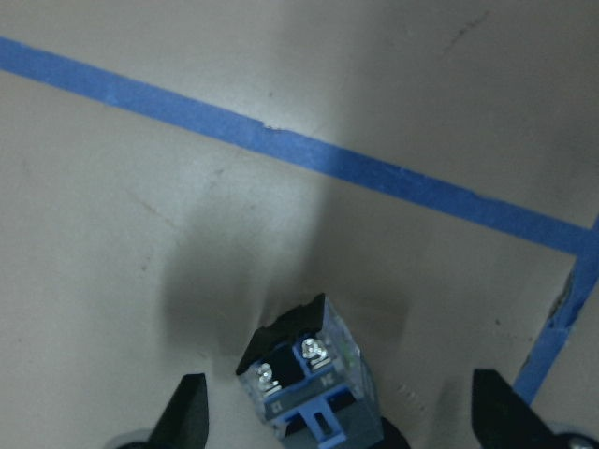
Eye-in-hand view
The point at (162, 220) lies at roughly 14.8 centimetres from the camera.
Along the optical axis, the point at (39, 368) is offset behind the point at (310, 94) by 2.6 centimetres.
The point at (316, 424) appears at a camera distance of 13.0 centimetres.
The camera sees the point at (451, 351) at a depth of 16.0 centimetres.
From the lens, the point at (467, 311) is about 15.5 centimetres away.
